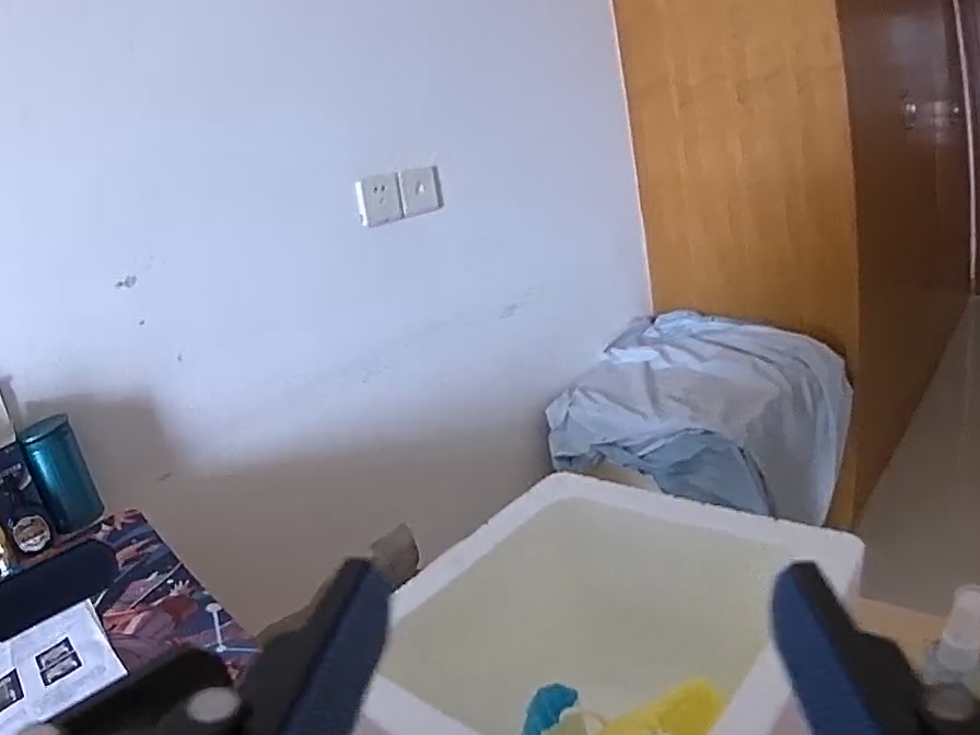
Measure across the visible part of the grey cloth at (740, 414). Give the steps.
Real size ≈ 64.9 cm
Edge pixels: (580, 378), (844, 438)
Size in the image = √((844 − 580)² + (438 − 378)²) = 271 px
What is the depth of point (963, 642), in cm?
26.8
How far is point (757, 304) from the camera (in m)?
1.660
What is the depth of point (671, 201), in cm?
169.1
